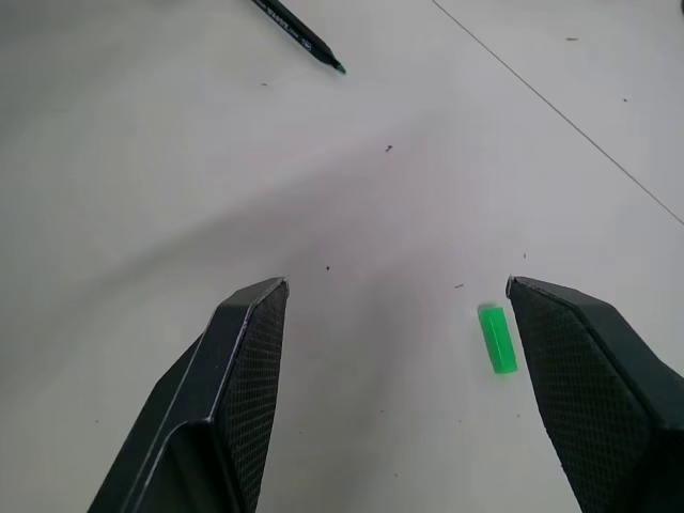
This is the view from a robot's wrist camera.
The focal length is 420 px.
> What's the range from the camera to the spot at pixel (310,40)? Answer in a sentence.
It's 0.258 meters away.
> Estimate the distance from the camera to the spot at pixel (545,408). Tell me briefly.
Depth: 0.084 meters.
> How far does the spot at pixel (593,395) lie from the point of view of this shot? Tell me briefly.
Looks like 0.067 meters.
